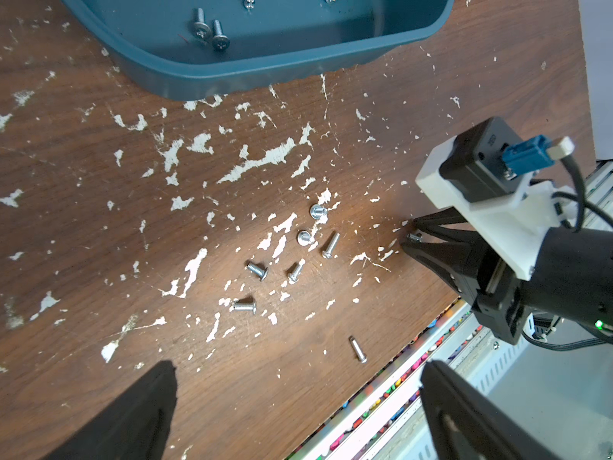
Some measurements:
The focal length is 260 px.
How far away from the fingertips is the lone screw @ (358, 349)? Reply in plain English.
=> I estimate 16.6 cm.
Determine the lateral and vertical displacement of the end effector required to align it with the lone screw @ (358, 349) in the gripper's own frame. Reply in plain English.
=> You'd move 5.8 cm to the right and 11.5 cm down.
